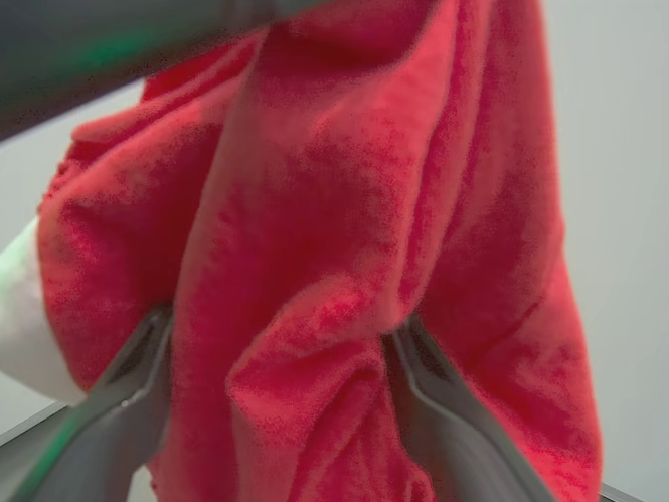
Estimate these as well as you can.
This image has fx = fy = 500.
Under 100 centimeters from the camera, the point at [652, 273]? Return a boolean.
true
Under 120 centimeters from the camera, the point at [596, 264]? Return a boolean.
true
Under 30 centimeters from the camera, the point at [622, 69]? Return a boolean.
false
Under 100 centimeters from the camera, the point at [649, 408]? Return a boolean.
true
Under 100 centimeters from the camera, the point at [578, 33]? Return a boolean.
true
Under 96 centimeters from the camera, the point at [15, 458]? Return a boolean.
true
